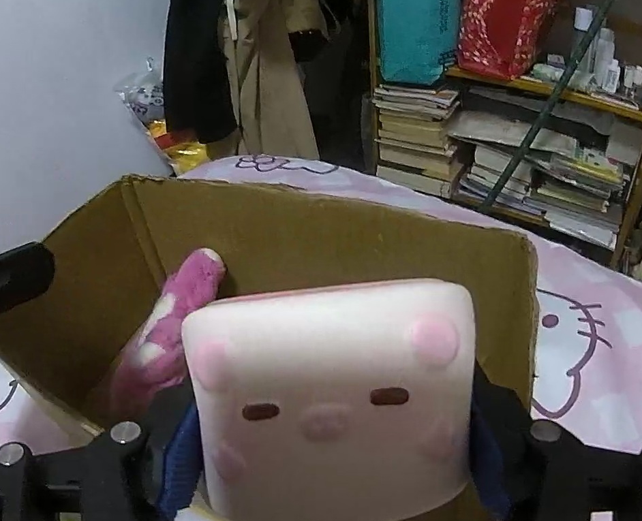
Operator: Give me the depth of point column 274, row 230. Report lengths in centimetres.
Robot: 23.2 cm
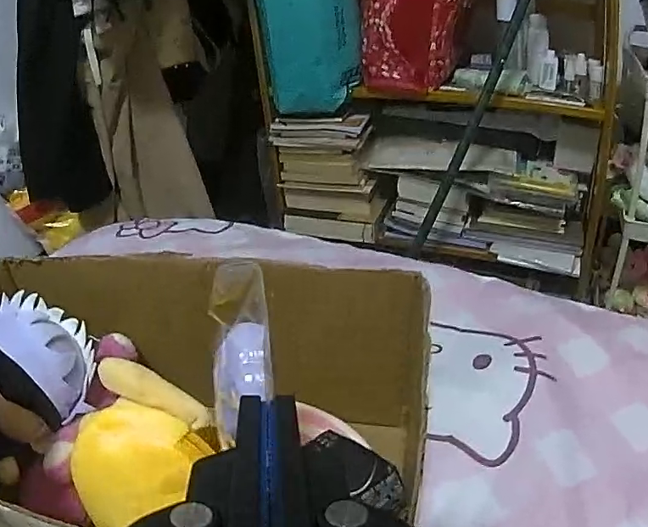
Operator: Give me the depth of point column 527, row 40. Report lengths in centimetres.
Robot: 88.2 cm
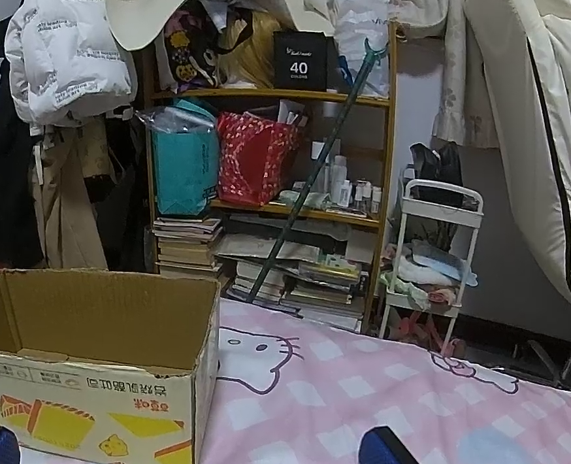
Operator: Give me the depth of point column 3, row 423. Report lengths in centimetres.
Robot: 25.1 cm
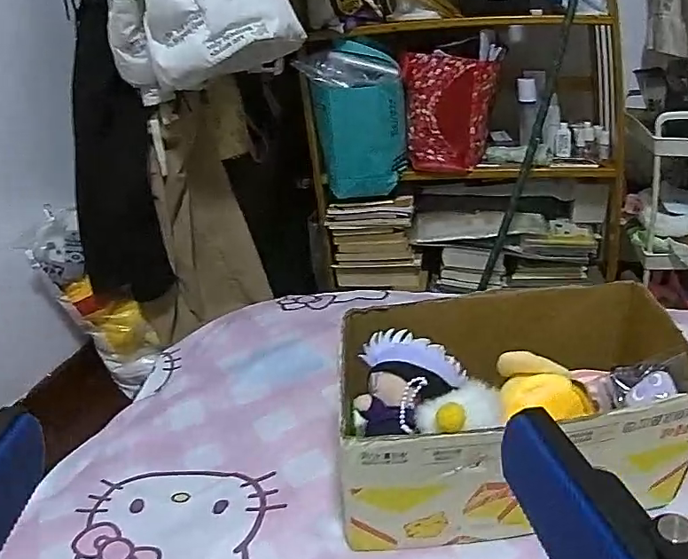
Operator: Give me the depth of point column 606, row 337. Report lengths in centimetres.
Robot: 42.4 cm
